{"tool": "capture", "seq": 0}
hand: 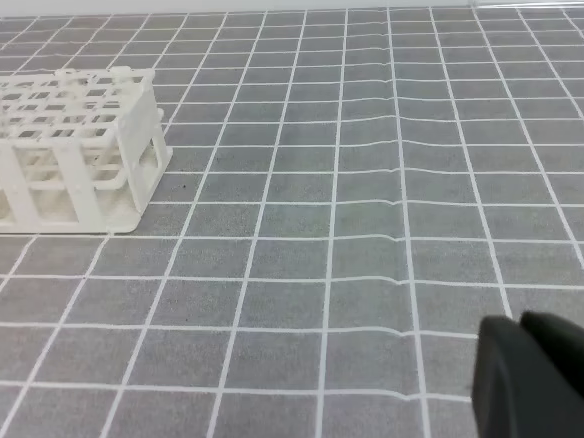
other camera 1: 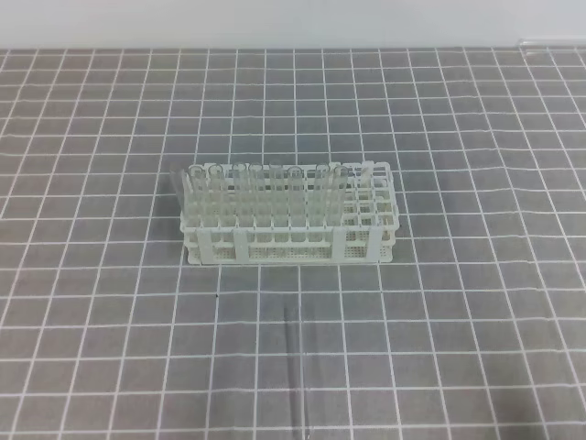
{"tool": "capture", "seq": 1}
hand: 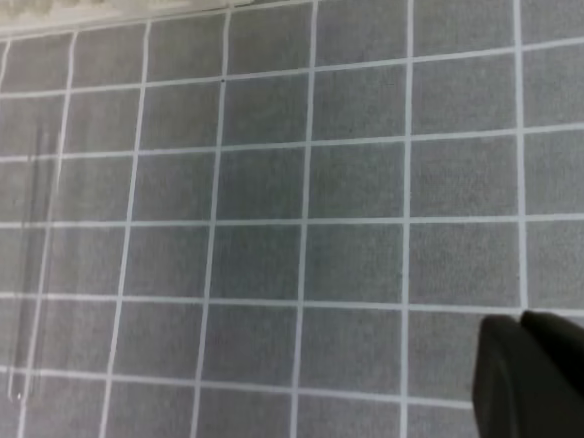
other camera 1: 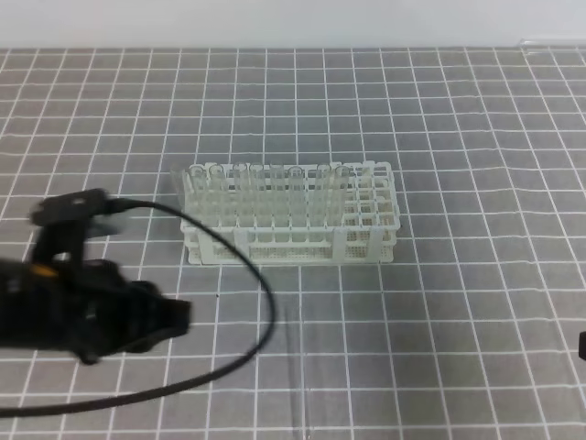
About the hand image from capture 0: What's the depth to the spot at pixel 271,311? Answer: The depth of the spot at pixel 271,311 is 32.4 cm.
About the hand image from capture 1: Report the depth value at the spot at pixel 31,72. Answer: In camera coordinates, the spot at pixel 31,72 has a depth of 35.6 cm.
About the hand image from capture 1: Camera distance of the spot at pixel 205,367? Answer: The spot at pixel 205,367 is at a depth of 28.5 cm.
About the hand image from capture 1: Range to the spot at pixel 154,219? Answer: Along the camera's viewing axis, the spot at pixel 154,219 is 31.2 cm out.
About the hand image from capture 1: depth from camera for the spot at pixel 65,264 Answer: From the lens, the spot at pixel 65,264 is about 32.1 cm away.
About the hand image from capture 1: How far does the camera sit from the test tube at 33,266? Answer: The estimated depth of the test tube at 33,266 from the camera is 32.6 cm.
